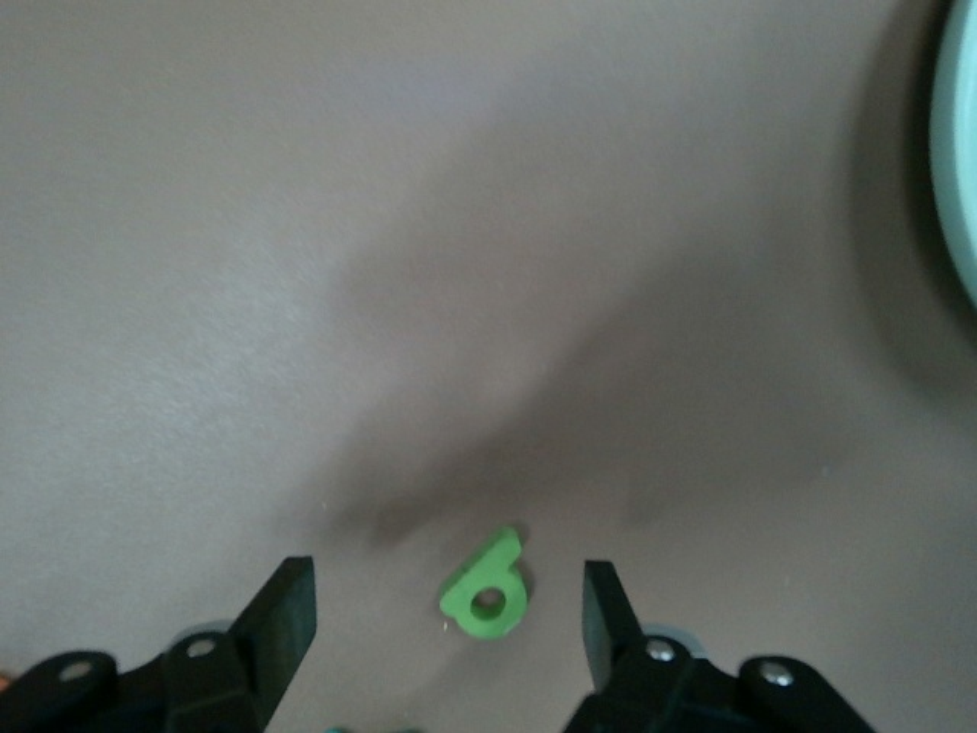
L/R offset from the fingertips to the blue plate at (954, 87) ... 13.6 centimetres right.
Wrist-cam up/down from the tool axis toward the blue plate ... Up.
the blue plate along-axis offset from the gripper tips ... 0.9 centimetres.
